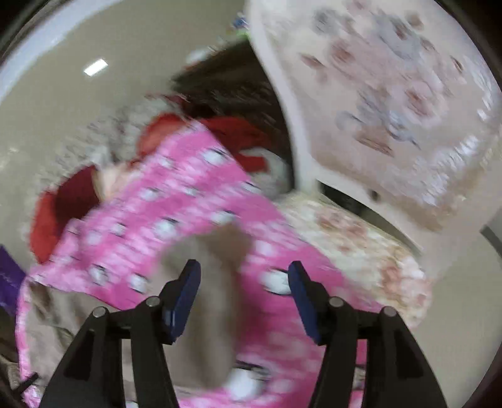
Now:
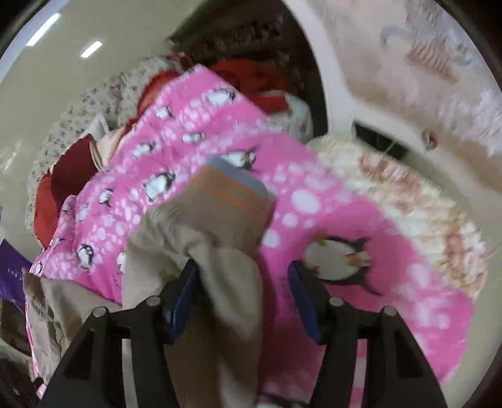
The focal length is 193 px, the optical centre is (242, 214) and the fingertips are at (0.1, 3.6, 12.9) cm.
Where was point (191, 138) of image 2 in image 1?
[191, 192]
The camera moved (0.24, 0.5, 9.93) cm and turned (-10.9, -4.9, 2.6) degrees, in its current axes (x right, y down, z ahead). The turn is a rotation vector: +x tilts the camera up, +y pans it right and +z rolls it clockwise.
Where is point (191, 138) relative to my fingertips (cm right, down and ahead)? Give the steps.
In image 1: (191, 192)
Lens distortion: too large to triangulate
Estimated depth ≈ 29.5 cm
Right of the camera ≈ -8.6 cm
Down from the camera ≈ -12.6 cm
From the fingertips = (right, down, depth) − fingertips = (-8.6, -12.6, 29.5) − (0.1, 3.6, 12.9) = (-8.7, -16.2, 16.6) cm
Between the fingers? no
